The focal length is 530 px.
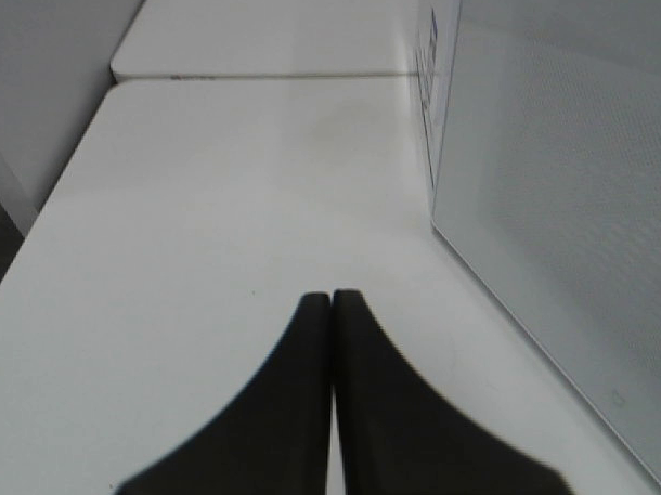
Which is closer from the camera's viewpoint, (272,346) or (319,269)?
(272,346)

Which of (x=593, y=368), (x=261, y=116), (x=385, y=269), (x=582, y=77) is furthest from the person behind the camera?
(x=261, y=116)

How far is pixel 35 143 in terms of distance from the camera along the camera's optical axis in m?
0.490

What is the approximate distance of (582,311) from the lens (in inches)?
11.84

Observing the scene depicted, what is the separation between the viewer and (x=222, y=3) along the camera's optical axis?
717 millimetres

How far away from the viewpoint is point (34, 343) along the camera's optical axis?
38.6 cm

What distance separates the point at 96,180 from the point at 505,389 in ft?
1.287

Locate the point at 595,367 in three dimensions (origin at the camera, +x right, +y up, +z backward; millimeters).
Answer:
(151, -68, -311)

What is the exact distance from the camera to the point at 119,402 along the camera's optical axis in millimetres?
352

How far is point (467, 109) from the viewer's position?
12.77 inches

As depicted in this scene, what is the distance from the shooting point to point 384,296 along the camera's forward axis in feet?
1.289

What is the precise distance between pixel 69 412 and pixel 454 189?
11.54 inches

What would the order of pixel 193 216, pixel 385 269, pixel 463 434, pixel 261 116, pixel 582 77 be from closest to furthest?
pixel 463 434 → pixel 582 77 → pixel 385 269 → pixel 193 216 → pixel 261 116

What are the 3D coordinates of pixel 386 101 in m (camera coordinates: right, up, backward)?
(0.058, 0.153, -0.553)

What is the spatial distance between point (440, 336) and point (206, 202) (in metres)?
0.233

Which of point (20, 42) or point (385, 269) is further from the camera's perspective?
point (20, 42)

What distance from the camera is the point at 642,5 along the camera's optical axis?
7.76 inches

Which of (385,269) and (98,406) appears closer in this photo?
(98,406)

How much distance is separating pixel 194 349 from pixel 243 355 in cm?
3.5

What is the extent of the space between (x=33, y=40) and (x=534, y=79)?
17.32 inches

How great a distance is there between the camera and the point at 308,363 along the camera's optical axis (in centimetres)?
8.9

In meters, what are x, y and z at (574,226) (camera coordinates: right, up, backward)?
(0.126, 0.011, -0.278)

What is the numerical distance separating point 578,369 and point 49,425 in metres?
0.328
